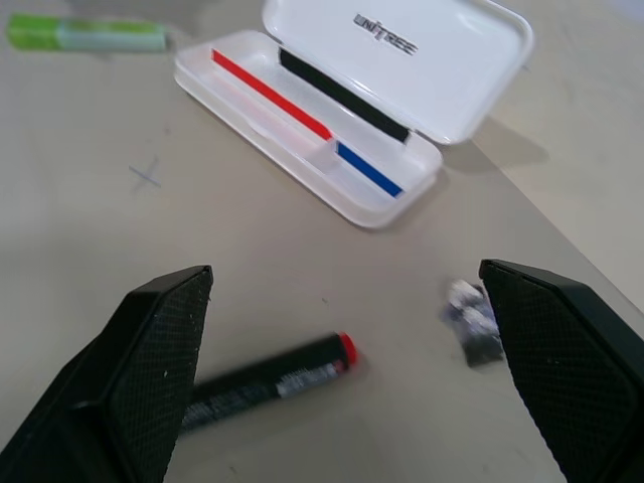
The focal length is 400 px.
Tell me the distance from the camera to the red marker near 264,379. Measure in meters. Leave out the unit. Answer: 0.166
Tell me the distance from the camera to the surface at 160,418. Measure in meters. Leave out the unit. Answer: 0.069
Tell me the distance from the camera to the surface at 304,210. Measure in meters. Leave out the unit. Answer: 0.240
